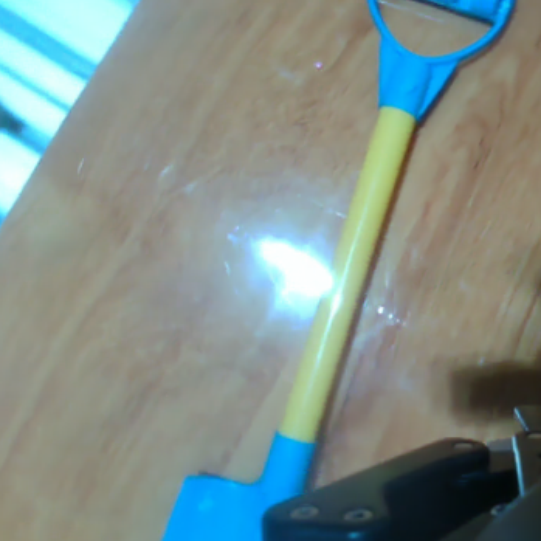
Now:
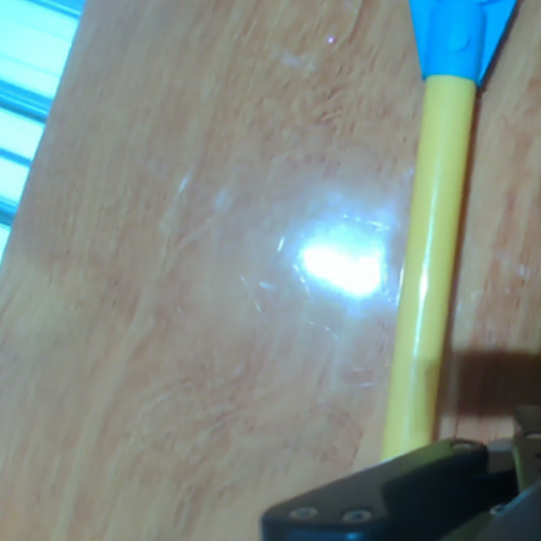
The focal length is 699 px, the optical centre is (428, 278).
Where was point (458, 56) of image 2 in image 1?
[406, 96]
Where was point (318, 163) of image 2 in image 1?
[290, 154]
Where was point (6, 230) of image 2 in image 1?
[37, 156]
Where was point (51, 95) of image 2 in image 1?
[95, 62]
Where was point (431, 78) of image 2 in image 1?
[384, 108]
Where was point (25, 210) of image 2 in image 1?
[56, 145]
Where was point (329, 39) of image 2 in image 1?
[317, 65]
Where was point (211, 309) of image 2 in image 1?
[186, 247]
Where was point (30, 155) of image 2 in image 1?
[68, 103]
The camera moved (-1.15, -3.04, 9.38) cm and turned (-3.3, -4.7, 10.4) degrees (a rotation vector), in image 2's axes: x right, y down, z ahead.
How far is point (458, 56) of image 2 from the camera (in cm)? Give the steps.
Same point in image 1: (406, 96)
Lens distortion: small
Without the rotation = (406, 96) rotated by (3.3, 4.7, -10.4) degrees = (426, 55)
Parallax in x = 426 - 458 = -32 px
Pixels from centre = 426 - 428 = -2 px
Depth = (focal length * move right - pixels from centre * move ahead) / parallax = (699 * (-1.15) - (-2) * 9.38) / (-32) = (-803.85 - (-18.76)) / (-32) = -785.09 / (-32) = 24.5 cm
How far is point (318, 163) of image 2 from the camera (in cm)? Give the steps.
Same point in image 1: (290, 154)
Lens distortion: small
Without the rotation = (290, 154) rotated by (3.3, 4.7, -10.4) degrees = (324, 136)
Parallax in y = 136 - 163 = -27 px
Pixels from centre = 136 - 278 = -142 px
Depth = (focal length * move down - pixels from centre * move ahead) / parallax = (699 * (-3.04) - (-142) * 9.38) / (-27) = (-2124.96 - (-1331.96)) / (-27) = -793 / (-27) = 29.4 cm
